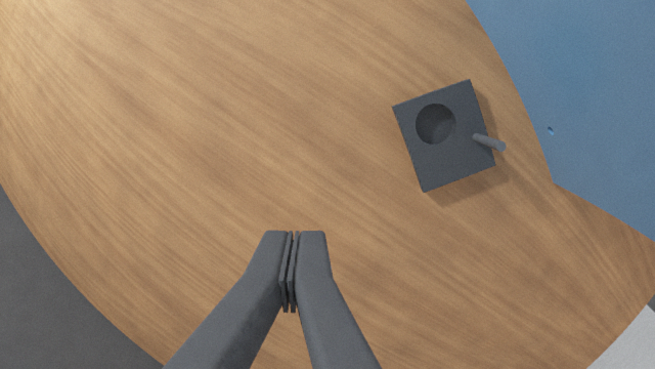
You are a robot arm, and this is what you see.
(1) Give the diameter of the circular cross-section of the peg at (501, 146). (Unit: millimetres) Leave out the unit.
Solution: 6
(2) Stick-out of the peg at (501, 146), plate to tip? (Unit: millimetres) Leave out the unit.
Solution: 40
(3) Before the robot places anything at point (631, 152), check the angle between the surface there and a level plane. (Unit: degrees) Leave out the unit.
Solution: 90
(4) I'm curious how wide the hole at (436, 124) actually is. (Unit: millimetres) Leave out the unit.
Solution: 28
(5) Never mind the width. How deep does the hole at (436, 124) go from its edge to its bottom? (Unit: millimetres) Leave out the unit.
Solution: 9
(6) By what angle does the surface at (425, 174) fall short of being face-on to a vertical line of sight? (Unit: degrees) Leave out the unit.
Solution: 1
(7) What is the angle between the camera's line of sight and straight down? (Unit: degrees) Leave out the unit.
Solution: 18
